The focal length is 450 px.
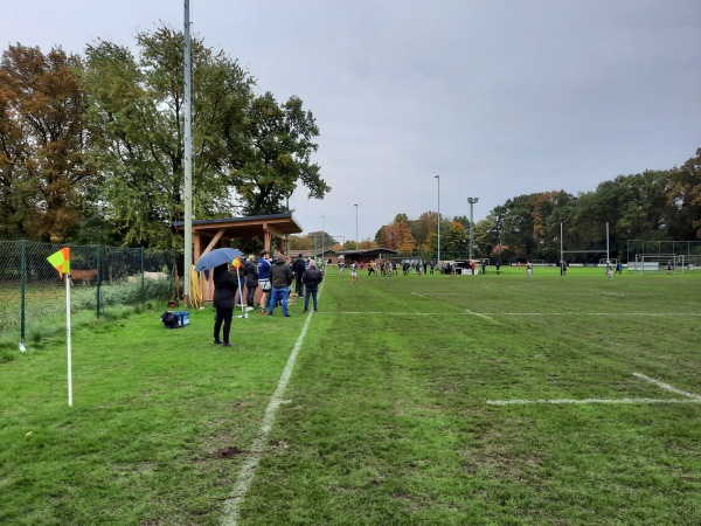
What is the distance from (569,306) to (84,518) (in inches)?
667

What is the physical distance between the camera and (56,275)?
17.6 m

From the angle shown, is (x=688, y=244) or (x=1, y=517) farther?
(x=688, y=244)

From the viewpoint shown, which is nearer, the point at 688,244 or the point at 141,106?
the point at 141,106

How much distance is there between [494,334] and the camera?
1053 centimetres

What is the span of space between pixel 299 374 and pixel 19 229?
35.3 m

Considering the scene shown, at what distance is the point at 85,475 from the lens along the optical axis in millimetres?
3598

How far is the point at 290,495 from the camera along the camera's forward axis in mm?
3246

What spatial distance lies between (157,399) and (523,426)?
4.28 meters

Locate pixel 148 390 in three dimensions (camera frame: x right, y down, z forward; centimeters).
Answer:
(-265, 168, 594)

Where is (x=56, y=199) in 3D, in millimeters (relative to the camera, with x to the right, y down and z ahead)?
(-22199, -4810, 34125)

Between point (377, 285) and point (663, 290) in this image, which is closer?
point (663, 290)

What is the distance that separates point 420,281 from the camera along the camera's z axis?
124 ft

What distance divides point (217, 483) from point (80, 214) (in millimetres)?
36075

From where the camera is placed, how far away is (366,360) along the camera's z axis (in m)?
7.79

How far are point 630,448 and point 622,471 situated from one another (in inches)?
22.8

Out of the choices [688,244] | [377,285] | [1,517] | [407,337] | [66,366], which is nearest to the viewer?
[1,517]

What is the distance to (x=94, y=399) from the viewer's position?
559cm

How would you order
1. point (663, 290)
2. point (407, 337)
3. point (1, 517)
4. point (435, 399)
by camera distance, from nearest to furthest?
point (1, 517) → point (435, 399) → point (407, 337) → point (663, 290)

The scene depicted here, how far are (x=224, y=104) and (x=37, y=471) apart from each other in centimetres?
2830

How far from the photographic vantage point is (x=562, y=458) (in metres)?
3.86

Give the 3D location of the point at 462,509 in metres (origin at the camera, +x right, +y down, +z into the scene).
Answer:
(0.76, 1.67, 3.06)

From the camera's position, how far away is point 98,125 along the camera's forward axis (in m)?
29.2
